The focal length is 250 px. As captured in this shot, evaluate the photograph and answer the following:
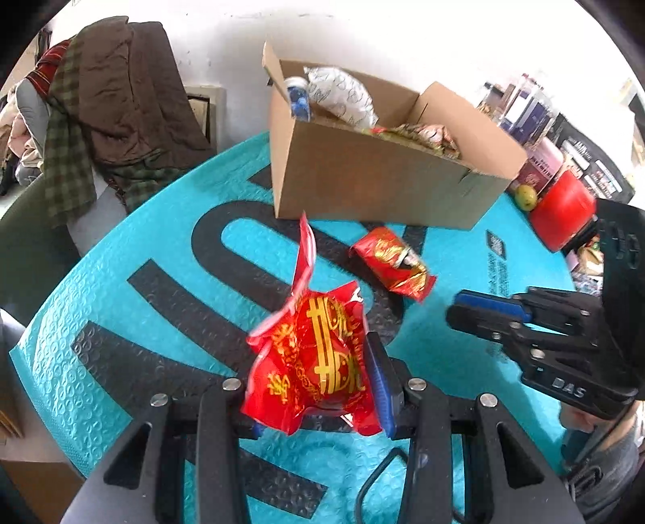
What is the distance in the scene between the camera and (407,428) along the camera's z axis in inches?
2.47

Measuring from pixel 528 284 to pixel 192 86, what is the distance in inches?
39.47

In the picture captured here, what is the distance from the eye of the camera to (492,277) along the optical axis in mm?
223

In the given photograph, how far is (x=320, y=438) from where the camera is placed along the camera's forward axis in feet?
0.37

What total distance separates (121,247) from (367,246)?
174mm

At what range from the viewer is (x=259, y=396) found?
7.3 centimetres

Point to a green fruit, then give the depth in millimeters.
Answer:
[526, 196], 342 millimeters

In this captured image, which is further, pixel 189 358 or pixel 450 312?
pixel 450 312

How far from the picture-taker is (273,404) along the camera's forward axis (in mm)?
75

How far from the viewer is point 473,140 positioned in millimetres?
232

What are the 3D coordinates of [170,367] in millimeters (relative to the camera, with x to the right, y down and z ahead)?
(-84, 52, 112)

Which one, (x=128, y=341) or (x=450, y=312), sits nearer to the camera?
(x=128, y=341)

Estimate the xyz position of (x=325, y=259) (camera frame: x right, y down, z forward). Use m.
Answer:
(0.003, -0.010, 0.180)

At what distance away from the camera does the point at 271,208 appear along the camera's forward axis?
19.5 centimetres

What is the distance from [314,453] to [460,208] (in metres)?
0.24

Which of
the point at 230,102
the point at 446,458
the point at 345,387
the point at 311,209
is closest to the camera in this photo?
the point at 446,458

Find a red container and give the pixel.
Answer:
[562, 210]

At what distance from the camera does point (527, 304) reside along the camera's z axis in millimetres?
133

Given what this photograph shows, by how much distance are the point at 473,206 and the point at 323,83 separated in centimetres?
19.3
